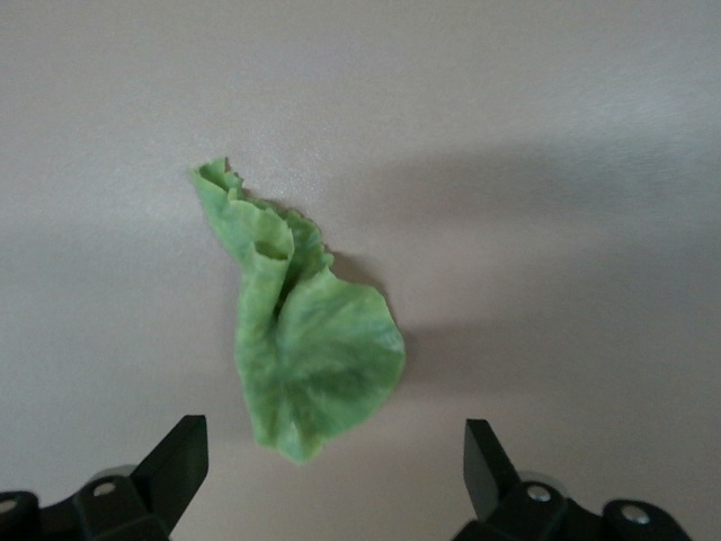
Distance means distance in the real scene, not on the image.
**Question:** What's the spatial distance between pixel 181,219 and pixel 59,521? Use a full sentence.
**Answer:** As the crow flies, pixel 181,219 to pixel 59,521 is 13.7 cm.

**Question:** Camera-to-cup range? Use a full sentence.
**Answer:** I can't find the cup in this picture.

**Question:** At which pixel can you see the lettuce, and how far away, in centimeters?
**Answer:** 303,338, 20.2 cm

